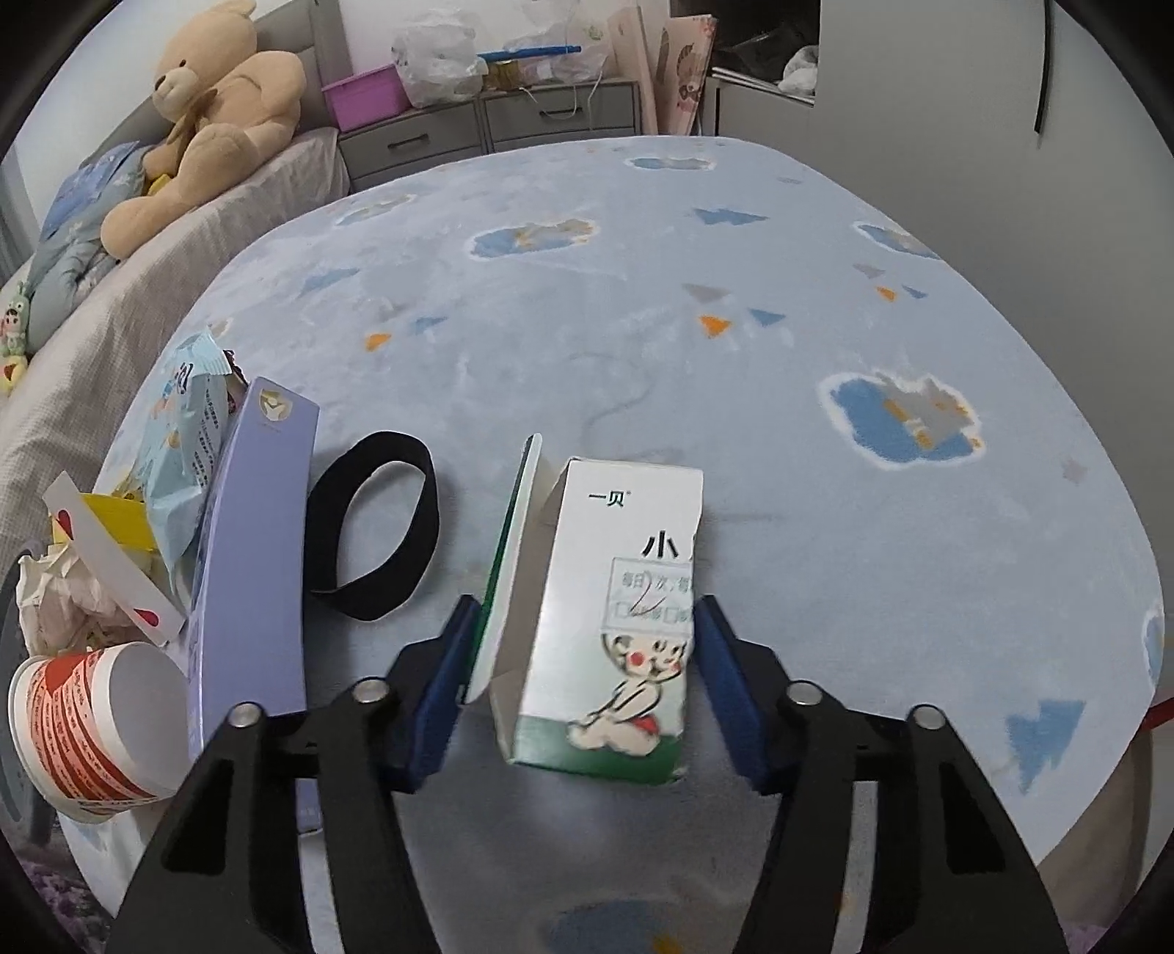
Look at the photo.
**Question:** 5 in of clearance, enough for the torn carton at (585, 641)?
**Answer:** Yep

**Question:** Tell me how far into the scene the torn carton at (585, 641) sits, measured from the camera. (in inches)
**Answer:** 3.9

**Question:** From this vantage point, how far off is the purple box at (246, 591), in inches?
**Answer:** 3.7

